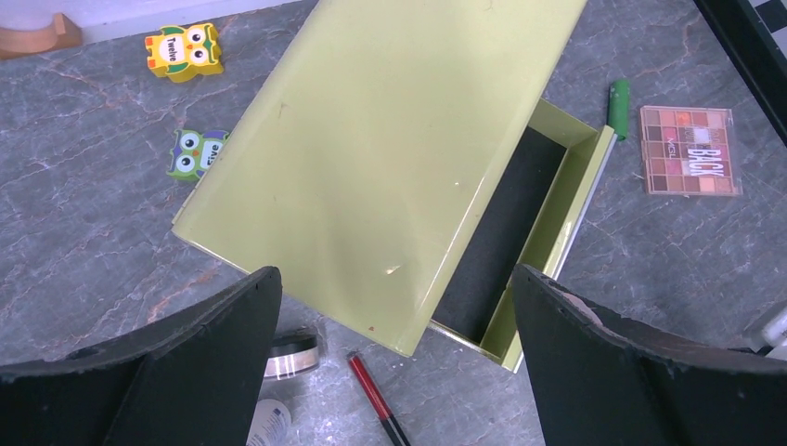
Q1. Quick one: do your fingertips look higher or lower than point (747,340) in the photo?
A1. The fingertips are higher in the photo.

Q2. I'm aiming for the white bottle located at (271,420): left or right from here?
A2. I'm going with left.

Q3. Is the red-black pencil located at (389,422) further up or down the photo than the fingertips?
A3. In the photo, the red-black pencil located at (389,422) appears further down.

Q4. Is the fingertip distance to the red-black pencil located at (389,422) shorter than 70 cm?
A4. Yes.

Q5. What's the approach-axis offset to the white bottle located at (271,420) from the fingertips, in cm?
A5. The white bottle located at (271,420): 0.8 cm.

